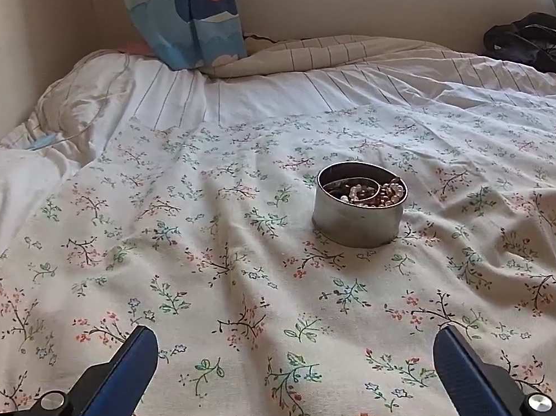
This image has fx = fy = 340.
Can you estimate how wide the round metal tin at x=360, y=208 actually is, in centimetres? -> ~9.1 cm
